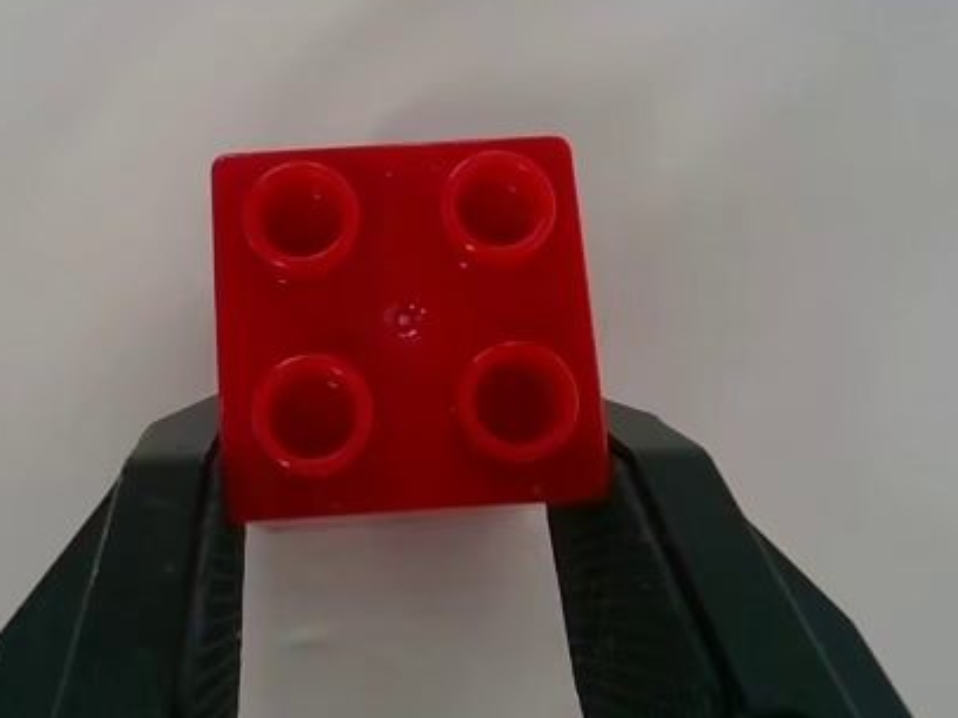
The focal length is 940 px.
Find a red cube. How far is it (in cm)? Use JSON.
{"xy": [408, 368], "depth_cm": 8.0}
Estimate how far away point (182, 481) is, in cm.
7.5
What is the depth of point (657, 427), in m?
0.09
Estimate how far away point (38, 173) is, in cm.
12.3
